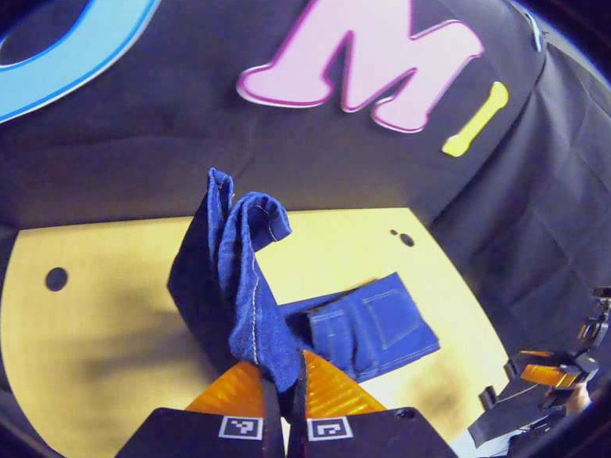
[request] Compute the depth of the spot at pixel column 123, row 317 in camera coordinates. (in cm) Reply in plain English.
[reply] The depth of the spot at pixel column 123, row 317 is 30.1 cm.
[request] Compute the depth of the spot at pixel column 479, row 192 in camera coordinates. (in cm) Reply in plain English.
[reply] The depth of the spot at pixel column 479, row 192 is 74.7 cm.
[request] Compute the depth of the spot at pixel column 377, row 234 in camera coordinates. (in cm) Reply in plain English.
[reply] The depth of the spot at pixel column 377, row 234 is 66.5 cm.
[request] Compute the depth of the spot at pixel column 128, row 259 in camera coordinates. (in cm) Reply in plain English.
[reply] The depth of the spot at pixel column 128, row 259 is 37.2 cm.
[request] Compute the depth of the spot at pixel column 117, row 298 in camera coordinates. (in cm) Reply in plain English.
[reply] The depth of the spot at pixel column 117, row 298 is 31.6 cm.
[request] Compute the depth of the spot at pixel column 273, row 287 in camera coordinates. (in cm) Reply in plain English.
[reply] The depth of the spot at pixel column 273, row 287 is 44.1 cm.
